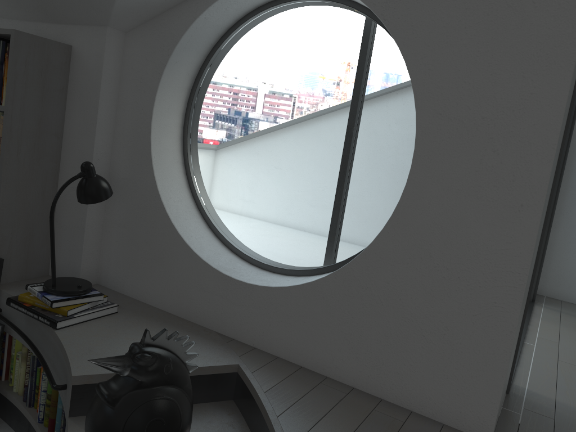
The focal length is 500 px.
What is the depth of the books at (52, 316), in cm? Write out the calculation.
Endpoints: (6, 304), (117, 311)
True span ≈ 56.6 cm
Span in pixels = √((117 − 6)² + (311 − 304)²) = 111 px
Distance from the camera = focal length × true span / span in pixels = 500 × 56.6 / 111 = 255.0 cm
